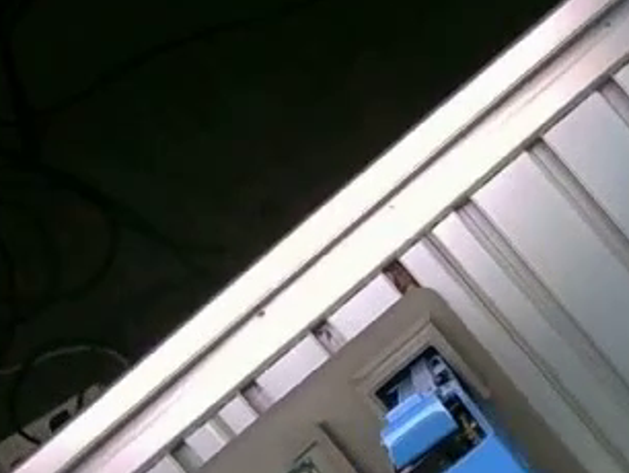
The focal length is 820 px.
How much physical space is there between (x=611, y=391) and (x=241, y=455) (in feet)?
0.516

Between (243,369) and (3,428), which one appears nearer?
(243,369)

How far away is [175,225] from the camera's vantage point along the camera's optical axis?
1.198m

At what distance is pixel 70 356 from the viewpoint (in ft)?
3.986

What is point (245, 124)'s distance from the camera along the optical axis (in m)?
1.191

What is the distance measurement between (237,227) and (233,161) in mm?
95

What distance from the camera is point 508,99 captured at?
1.117 feet

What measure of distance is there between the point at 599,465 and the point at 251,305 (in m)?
0.162

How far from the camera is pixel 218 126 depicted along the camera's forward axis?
1.195 m

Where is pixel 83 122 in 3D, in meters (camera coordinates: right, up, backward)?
(-0.332, 0.165, -1.217)

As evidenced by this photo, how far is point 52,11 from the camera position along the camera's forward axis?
1.223 meters

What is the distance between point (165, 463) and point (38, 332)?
0.936 meters

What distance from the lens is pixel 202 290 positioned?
1191mm

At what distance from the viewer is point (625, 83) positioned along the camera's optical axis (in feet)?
1.096

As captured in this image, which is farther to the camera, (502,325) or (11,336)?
(11,336)

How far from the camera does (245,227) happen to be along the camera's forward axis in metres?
1.186

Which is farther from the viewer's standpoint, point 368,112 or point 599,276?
point 368,112

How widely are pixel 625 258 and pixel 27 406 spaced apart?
3.516ft

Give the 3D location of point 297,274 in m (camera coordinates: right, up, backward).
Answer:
(-0.007, -0.016, -0.348)

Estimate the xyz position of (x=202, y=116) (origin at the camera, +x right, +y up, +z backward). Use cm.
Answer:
(-15.9, 17.3, -119.8)

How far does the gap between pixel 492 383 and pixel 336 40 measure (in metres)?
0.916
